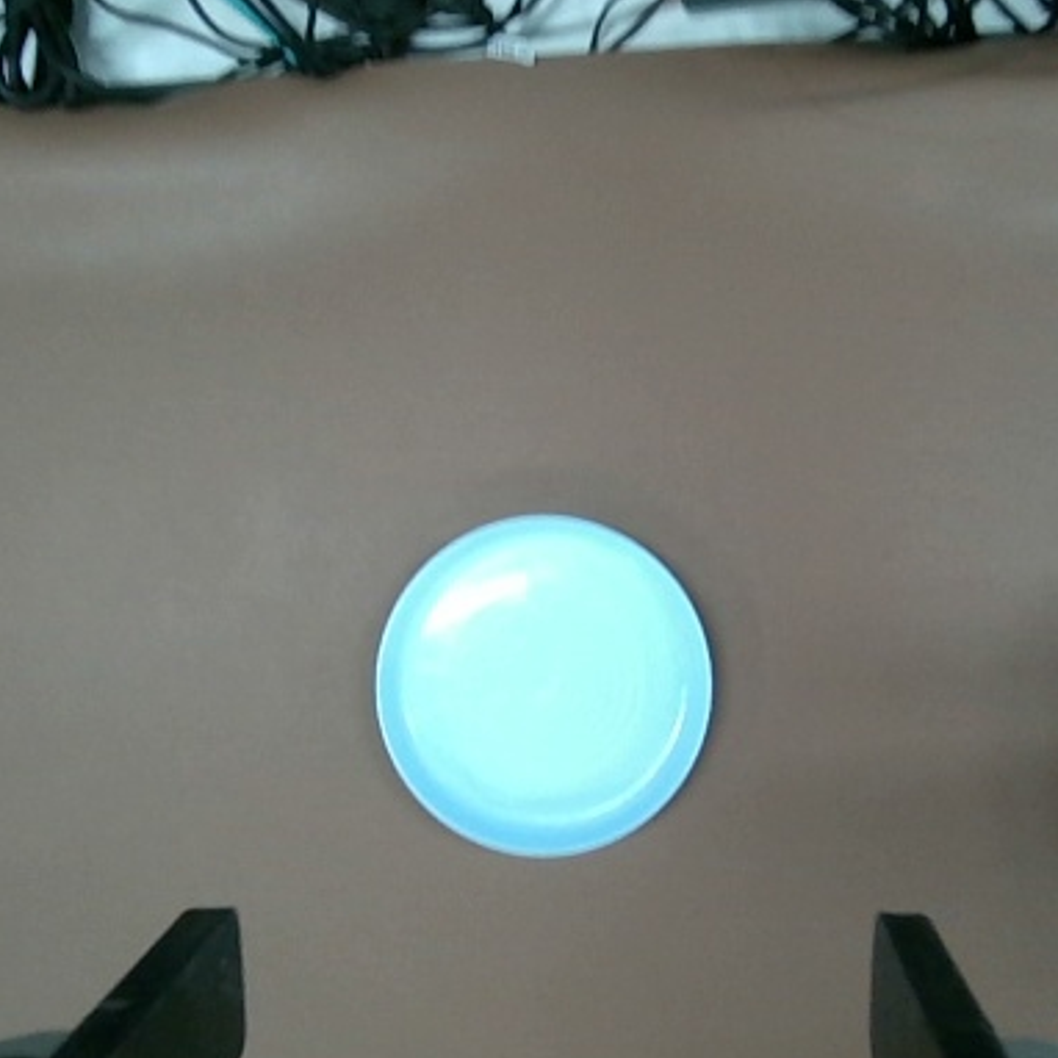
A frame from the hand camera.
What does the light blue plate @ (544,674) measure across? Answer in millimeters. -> The light blue plate @ (544,674) is approximately 184 millimeters in width.
